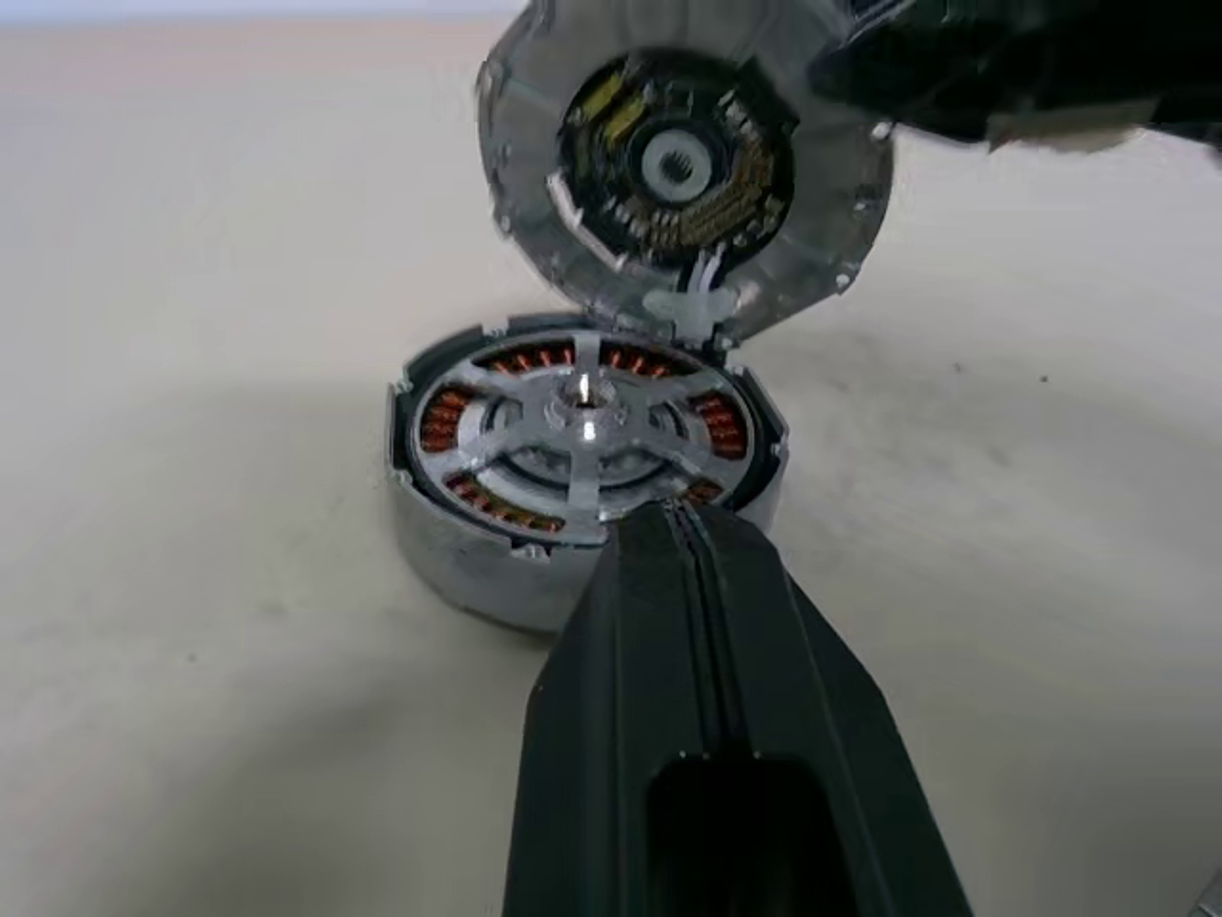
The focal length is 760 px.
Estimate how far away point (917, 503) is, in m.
0.178
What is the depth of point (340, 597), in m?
0.144
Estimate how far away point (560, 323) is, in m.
0.184
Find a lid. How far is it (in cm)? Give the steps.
Pixel: (676, 182)
Opposite edges: (487, 173), (890, 173)
Size in the image = 890 - 487 = 403 px
True size ~ 7.8 cm
Depth = focal length * true size / size in the image = 760 * 7.8 / 403 = 14.7 cm
